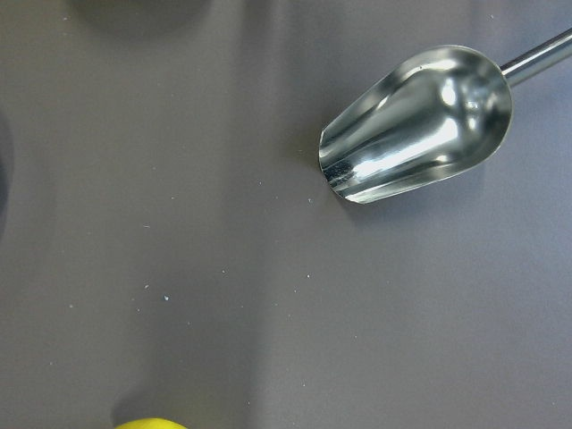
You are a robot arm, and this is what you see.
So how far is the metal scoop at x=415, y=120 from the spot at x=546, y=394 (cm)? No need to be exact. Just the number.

24

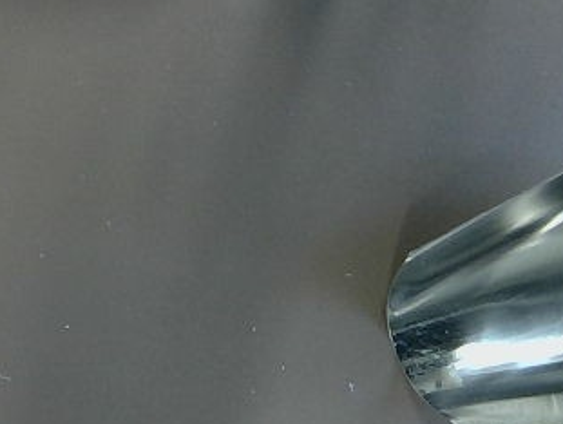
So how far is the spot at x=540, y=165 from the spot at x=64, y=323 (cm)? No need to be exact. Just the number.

20

